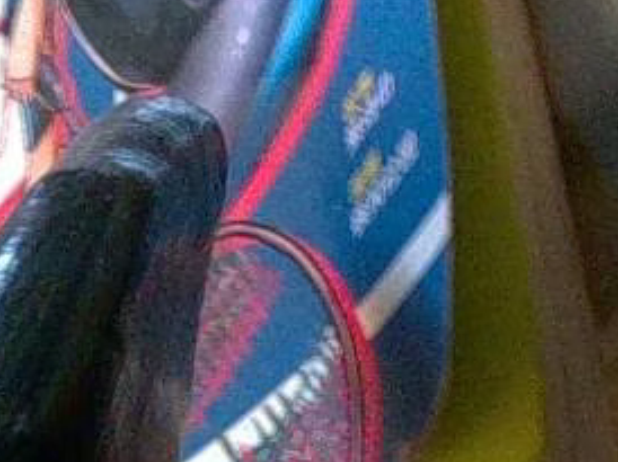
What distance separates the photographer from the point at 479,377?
103 millimetres

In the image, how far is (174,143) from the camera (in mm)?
87

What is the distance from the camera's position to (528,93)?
106 millimetres

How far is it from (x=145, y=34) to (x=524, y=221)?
7.6cm

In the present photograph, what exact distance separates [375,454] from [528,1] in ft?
0.198

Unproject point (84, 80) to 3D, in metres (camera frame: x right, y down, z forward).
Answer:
(-0.039, -0.027, 0.162)

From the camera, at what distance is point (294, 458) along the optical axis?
0.115 meters

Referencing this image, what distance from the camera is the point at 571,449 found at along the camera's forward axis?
10.1cm

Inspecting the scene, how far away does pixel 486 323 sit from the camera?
0.339 ft

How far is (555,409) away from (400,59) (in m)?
0.045

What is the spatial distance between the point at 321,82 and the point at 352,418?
0.042 meters

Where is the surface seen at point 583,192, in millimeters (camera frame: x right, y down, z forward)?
(34, -5, 110)

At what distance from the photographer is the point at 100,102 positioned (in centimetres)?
15.9

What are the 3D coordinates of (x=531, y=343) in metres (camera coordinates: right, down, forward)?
(0.025, 0.012, 0.100)

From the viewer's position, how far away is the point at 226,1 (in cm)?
13.1

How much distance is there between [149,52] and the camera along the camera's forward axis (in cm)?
14.6
